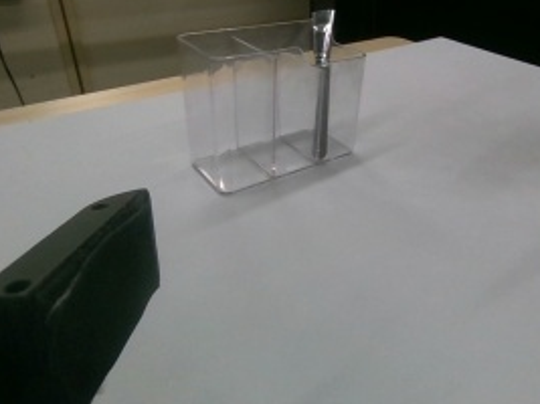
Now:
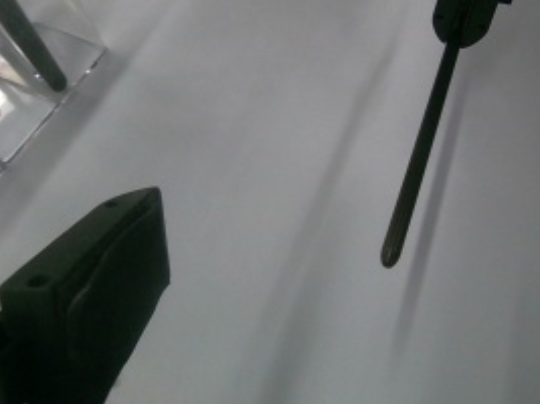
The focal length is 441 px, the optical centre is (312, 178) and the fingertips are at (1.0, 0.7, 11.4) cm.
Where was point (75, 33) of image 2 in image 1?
[340, 139]
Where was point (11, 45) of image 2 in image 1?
[310, 130]
